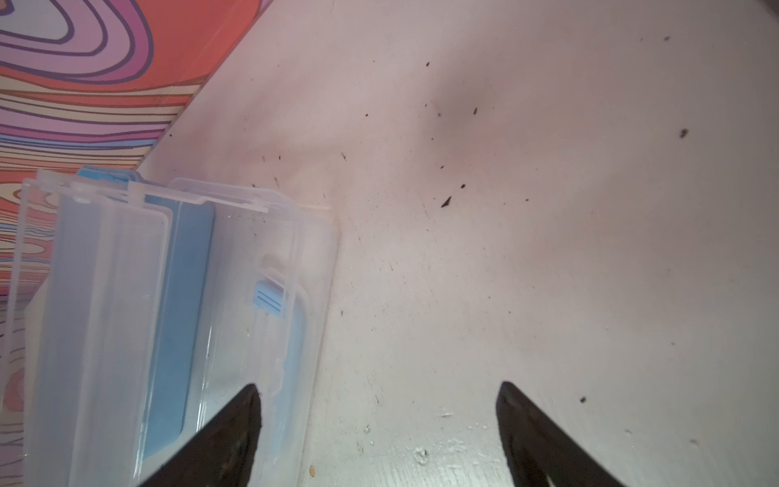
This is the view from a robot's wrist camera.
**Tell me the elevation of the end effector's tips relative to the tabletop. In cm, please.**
Roughly 8.3 centimeters.

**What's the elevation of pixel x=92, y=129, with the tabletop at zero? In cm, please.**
Roughly 4.4 centimeters.

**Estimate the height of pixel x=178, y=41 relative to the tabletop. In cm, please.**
Roughly 2.4 centimeters.

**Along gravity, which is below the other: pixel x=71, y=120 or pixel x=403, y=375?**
Pixel x=403, y=375.

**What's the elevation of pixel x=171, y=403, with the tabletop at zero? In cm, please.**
Roughly 1.8 centimeters.

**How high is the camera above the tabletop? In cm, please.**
Roughly 16.8 centimeters.

